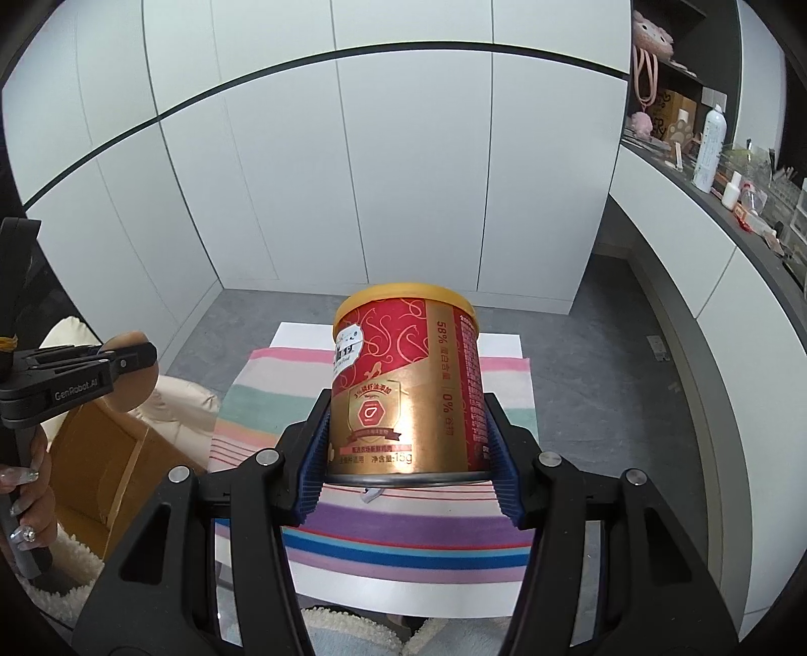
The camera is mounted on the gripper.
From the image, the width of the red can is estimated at 1.9 inches.
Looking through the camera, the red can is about 3.4 inches away.
